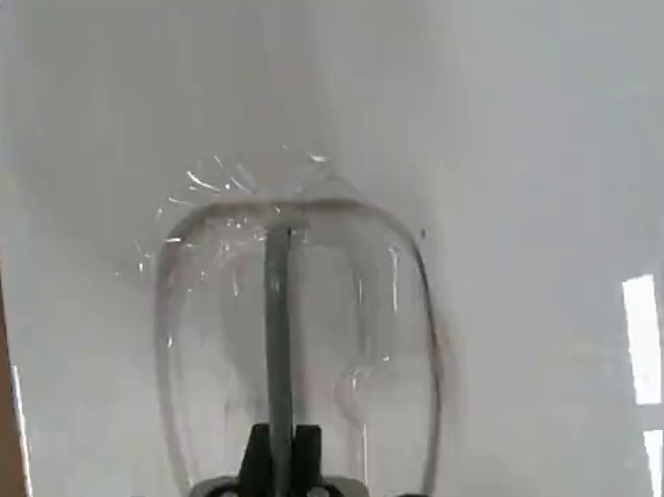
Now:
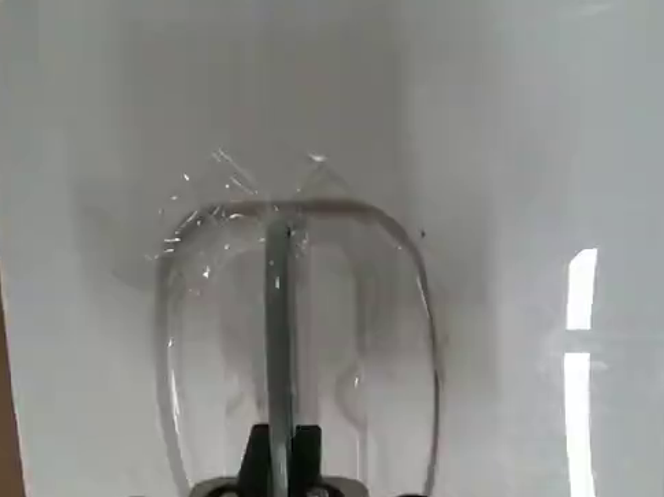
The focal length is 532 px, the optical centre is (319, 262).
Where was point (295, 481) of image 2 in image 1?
on the gripper
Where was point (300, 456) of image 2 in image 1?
on the gripper
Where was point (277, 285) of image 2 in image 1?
moved
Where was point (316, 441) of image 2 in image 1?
on the gripper
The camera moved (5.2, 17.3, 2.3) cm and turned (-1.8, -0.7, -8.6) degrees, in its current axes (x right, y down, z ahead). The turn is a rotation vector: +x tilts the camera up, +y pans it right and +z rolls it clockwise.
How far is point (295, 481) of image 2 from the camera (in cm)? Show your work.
In image 1: it moves with the camera, so can't triangulate
Depth ~ 11.9 cm
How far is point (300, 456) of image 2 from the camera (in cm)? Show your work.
In image 1: it moves with the camera, so can't triangulate
Depth ~ 12.9 cm
